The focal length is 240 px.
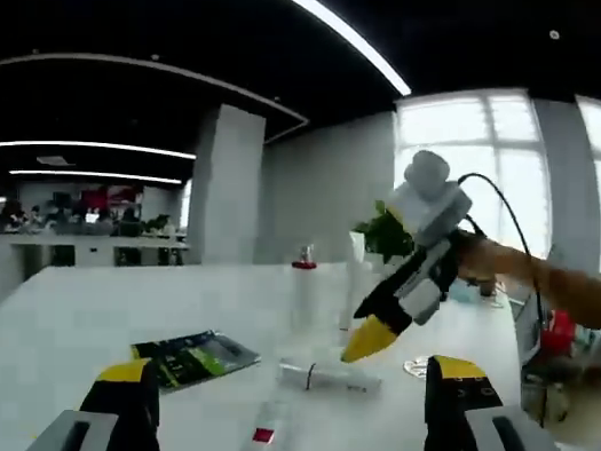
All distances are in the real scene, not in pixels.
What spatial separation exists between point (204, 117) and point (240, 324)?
3398mm

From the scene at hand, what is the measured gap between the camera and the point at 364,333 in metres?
0.197

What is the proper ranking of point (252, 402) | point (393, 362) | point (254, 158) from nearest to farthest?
1. point (252, 402)
2. point (393, 362)
3. point (254, 158)

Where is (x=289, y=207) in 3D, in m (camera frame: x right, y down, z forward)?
(-0.168, -0.263, 3.595)

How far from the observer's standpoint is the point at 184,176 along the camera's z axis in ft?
15.335

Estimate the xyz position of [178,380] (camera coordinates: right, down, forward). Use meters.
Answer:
(-0.137, 0.171, 0.205)

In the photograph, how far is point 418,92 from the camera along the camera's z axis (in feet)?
7.311

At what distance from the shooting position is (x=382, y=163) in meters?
2.554

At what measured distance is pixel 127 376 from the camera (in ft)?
0.216

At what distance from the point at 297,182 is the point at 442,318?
3.166 meters

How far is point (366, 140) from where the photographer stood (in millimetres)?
2729

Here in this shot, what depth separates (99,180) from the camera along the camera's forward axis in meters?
3.475

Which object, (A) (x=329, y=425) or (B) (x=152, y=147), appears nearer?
(A) (x=329, y=425)

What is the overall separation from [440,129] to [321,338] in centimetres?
253.4

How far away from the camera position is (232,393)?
0.683ft

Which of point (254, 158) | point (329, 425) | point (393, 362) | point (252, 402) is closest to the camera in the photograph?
point (329, 425)

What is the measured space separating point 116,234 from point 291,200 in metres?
2.926

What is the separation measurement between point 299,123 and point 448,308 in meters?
3.345

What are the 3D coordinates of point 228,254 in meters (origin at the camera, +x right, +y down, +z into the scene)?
(-0.866, 0.344, 2.815)

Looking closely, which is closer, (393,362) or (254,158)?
(393,362)

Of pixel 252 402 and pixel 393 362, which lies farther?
pixel 393 362

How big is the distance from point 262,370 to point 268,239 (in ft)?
11.908

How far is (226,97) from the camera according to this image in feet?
8.926
